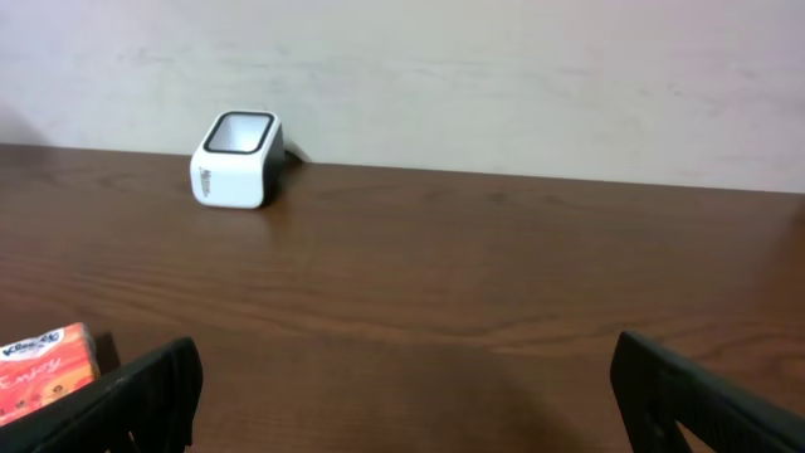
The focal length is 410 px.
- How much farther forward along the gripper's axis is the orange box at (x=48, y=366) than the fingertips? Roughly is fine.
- Roughly 5 in ahead of the tips.
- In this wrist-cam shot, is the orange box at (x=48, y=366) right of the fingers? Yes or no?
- no
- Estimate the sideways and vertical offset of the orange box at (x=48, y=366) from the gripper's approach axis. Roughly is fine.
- Go 9 in left and 5 in down.
